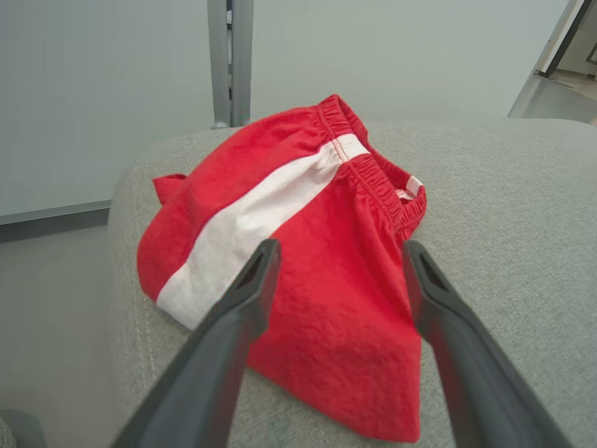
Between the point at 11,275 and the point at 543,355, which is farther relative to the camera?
the point at 11,275

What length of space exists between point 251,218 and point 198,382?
0.385ft

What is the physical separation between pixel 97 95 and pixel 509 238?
66.4cm

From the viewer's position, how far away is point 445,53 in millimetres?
759

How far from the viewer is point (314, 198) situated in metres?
0.189

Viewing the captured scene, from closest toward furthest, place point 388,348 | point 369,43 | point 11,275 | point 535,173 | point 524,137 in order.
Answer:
point 388,348 < point 535,173 < point 524,137 < point 11,275 < point 369,43

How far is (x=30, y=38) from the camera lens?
0.468 metres

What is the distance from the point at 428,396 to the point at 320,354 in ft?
0.239

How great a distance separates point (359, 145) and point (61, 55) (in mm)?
550

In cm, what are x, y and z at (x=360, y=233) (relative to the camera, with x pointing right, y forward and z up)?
(3.7, 17.8, -0.6)

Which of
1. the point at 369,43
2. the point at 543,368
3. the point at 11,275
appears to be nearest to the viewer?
the point at 543,368

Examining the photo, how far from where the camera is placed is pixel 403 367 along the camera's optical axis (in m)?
0.150

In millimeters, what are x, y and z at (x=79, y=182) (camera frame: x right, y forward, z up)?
(-434, 638, 84)

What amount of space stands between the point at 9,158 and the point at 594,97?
4661mm

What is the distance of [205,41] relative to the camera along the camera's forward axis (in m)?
0.559

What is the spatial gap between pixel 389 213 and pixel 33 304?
2.129 feet

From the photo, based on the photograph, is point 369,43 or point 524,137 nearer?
point 524,137

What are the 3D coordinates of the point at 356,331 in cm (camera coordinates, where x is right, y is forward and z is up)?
(3.0, 15.3, -5.5)

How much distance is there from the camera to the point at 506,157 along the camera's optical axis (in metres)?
0.413

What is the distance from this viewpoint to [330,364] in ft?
0.502

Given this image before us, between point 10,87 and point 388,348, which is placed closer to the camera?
point 388,348

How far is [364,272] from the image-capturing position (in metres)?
0.172

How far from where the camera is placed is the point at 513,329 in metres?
0.205
